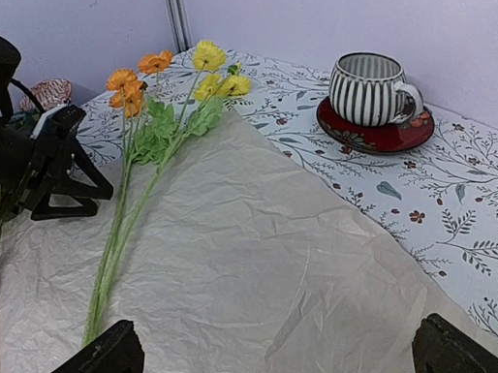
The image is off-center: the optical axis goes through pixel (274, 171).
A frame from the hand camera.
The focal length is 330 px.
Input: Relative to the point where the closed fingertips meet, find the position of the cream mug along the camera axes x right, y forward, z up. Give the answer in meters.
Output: 0.110, 0.271, 0.143
